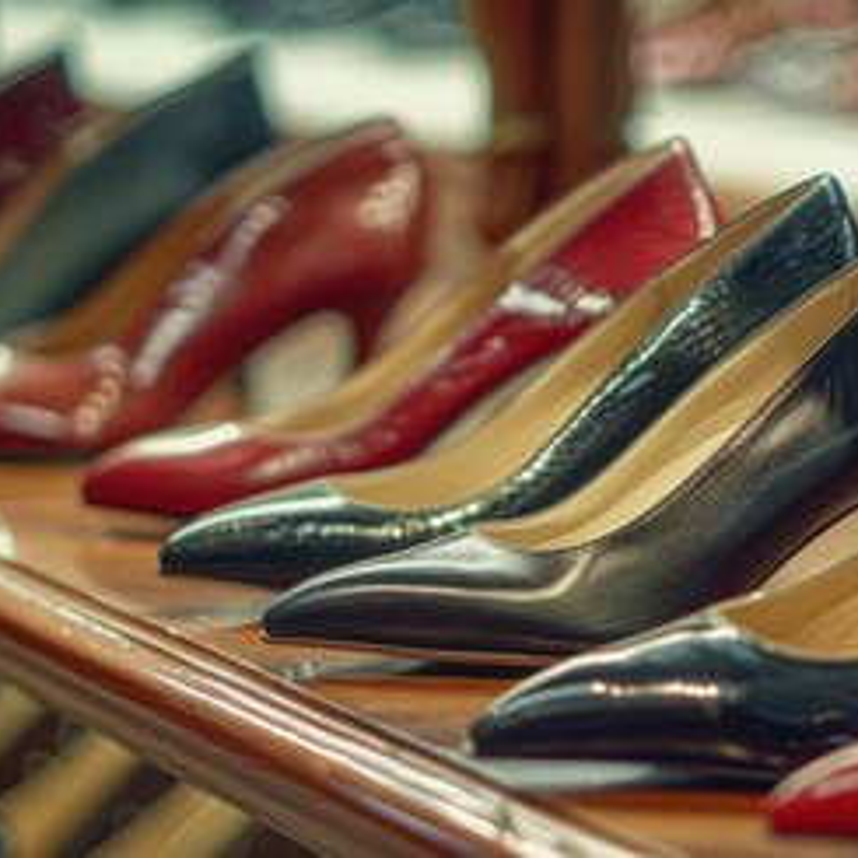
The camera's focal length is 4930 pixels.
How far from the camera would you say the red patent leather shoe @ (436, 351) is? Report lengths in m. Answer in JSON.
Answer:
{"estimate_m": 1.56}
